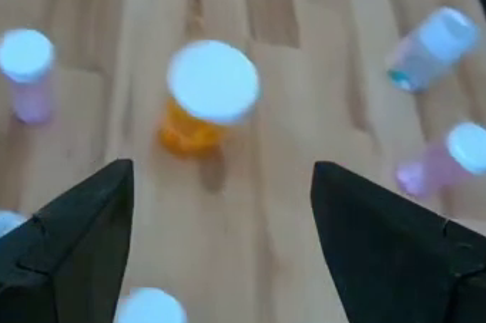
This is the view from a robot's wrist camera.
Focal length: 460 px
Which way would a fan aimed from the white cap at (213,78) at the small pink bottle at (23,49) push the air, right or left as seen by the camera?
left
If the small pink bottle at (23,49) and the white cap at (213,78) got mixed up and traded places, where would the white cap at (213,78) sit relative to the small pink bottle at (23,49) afterward, left or right?
left
